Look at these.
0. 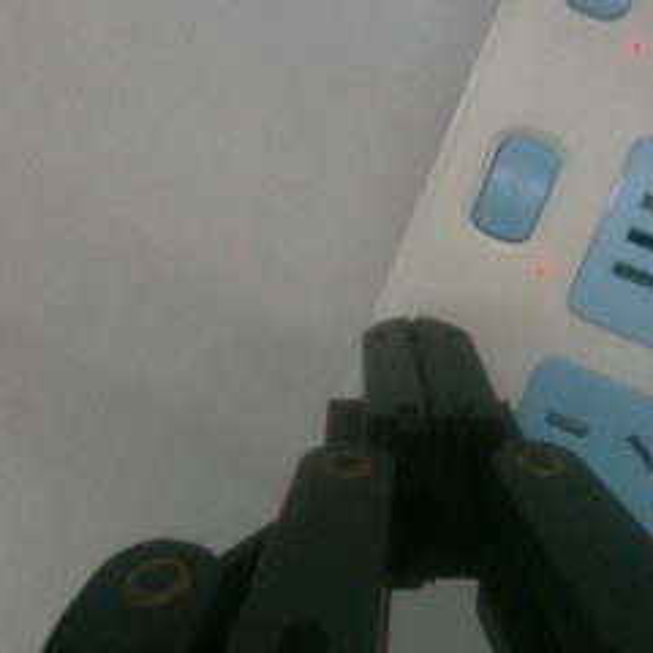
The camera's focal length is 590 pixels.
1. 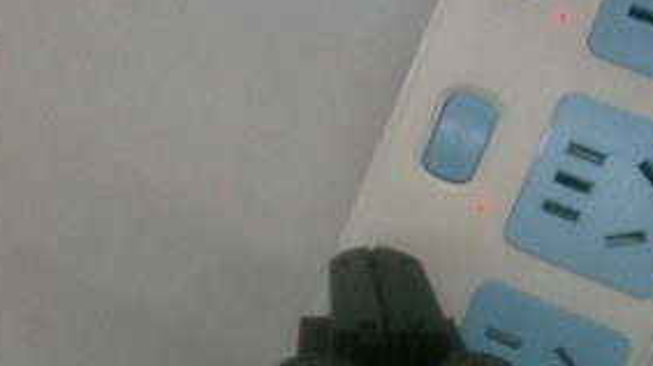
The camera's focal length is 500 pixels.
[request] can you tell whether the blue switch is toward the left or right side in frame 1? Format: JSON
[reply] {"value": "right"}
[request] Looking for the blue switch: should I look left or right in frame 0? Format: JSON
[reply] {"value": "right"}
